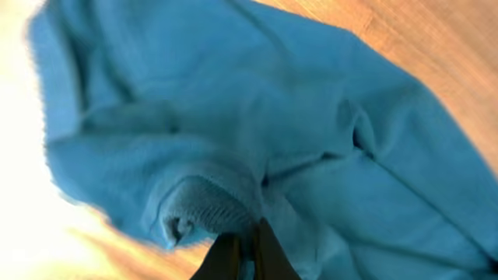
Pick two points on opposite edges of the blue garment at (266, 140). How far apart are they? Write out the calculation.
Actual size ≈ 44.8 cm
Edge pixels: (46, 140), (467, 140)
Apparent size = 467 - 46 = 421 px
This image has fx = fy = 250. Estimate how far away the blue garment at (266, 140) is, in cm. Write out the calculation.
Distance = focal length × actual size / apparent size = 250 × 44.8 / 421 = 26.6 cm
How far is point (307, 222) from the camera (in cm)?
27.4
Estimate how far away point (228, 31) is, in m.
0.232
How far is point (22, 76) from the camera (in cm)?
20.6
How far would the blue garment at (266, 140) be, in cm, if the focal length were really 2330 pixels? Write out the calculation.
Distance = focal length × actual size / apparent size = 2330 × 44.8 / 421 = 247.9 cm
